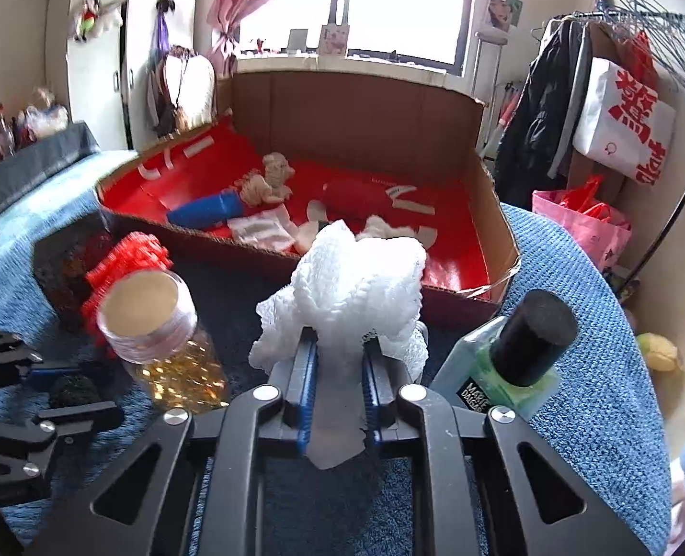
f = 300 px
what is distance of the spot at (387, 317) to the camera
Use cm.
Its depth is about 11.2 cm.
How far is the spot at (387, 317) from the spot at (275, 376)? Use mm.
Roughly 48 mm in a straight line.
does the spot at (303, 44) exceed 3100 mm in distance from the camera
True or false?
false
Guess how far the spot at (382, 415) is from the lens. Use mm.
Close to 75 mm.
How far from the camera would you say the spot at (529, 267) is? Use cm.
Somewhere near 27.0 cm.
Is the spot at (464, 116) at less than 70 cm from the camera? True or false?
true
